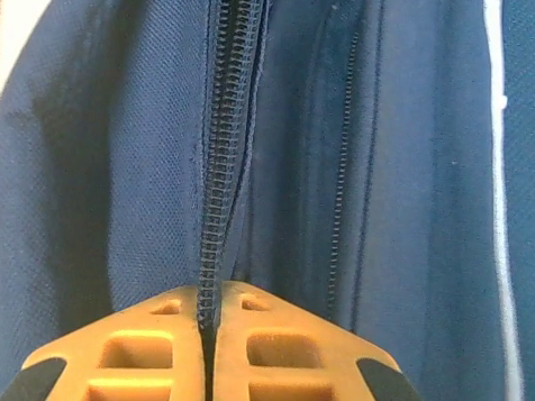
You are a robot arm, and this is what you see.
- Say whether the backpack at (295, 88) is less than 4.3 cm from the pincer tips. Yes or no?
- no
